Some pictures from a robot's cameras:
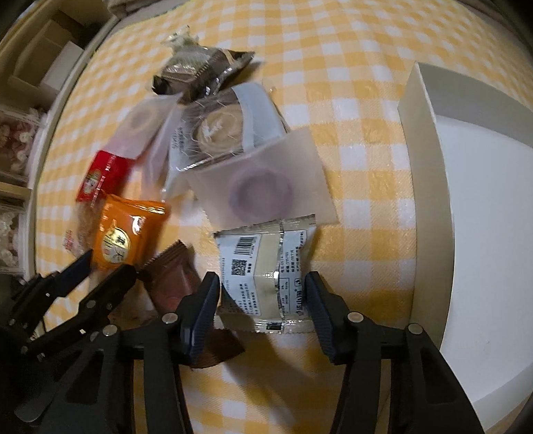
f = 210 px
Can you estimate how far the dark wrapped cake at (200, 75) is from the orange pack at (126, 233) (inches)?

5.8

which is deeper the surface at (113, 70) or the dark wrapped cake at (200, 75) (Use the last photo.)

surface at (113, 70)

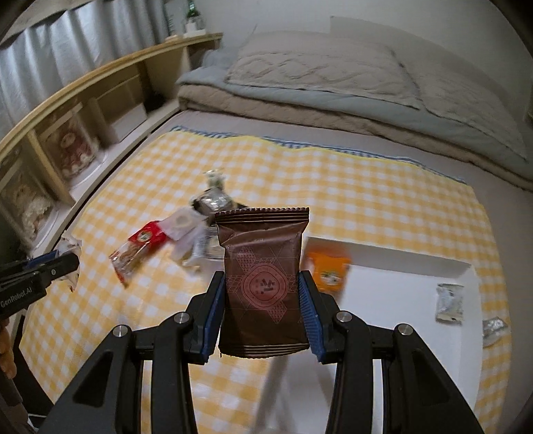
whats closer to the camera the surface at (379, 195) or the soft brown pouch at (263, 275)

soft brown pouch at (263, 275)

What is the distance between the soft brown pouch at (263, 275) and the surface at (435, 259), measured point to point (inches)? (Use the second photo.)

11.7

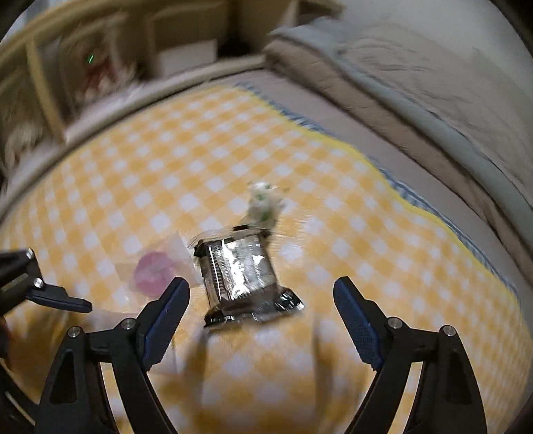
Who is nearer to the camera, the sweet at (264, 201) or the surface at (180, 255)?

surface at (180, 255)

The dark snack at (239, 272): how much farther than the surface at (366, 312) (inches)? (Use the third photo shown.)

3.2

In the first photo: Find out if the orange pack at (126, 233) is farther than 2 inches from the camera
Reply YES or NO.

YES

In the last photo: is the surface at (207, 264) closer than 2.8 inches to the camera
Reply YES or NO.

NO

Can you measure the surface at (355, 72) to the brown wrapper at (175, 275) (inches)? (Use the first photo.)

8.1

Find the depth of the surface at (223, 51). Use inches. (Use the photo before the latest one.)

29.1

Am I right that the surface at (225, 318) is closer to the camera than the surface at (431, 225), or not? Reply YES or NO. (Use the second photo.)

YES

